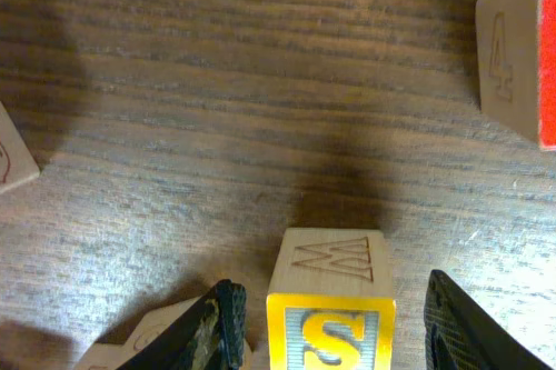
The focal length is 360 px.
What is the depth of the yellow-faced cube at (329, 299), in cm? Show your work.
Actual size ≈ 2.8 cm
Edge pixels: (267, 299), (393, 299)
Size in the image = 393 - 267 = 126 px
Distance from the camera = focal length × actual size / size in the image = 360 × 2.8 / 126 = 8.0 cm
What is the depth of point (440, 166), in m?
0.10
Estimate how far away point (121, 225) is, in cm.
11.5
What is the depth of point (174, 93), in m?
0.10
